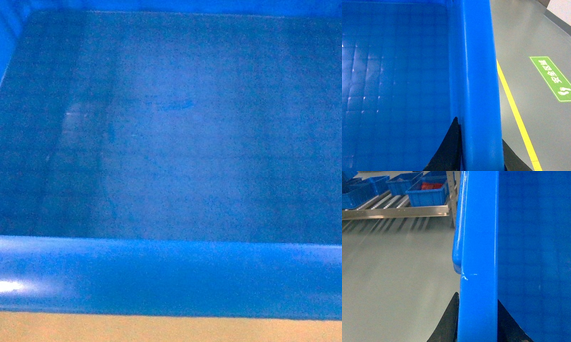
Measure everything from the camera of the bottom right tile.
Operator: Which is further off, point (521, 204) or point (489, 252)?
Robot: point (521, 204)
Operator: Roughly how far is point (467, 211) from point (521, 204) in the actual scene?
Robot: around 0.199 m
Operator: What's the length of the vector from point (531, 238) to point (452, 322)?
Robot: around 0.198 m
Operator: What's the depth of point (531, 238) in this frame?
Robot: around 0.231 m
